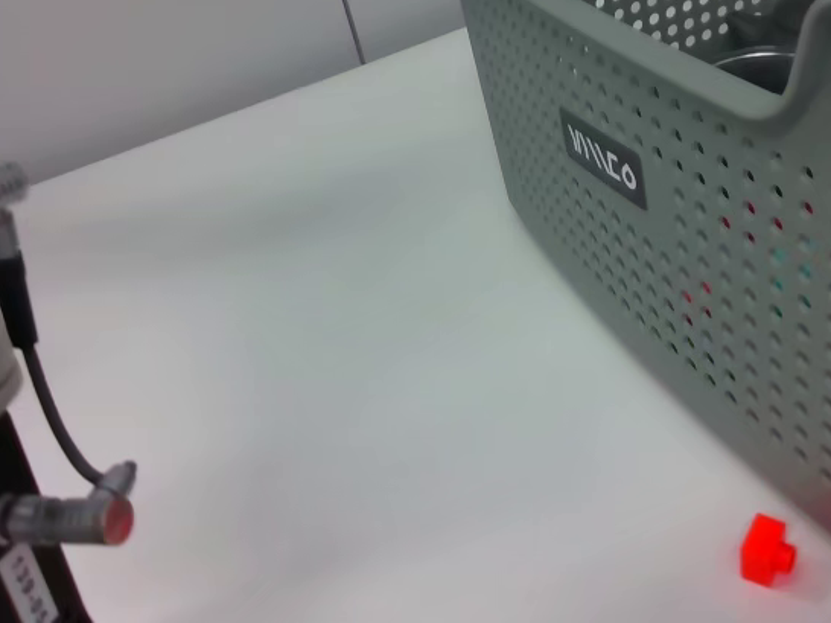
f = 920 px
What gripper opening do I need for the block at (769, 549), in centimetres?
1.6 centimetres
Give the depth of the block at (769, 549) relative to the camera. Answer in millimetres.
287 millimetres
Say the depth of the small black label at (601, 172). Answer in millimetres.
321 millimetres
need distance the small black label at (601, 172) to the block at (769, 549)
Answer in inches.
5.2 inches
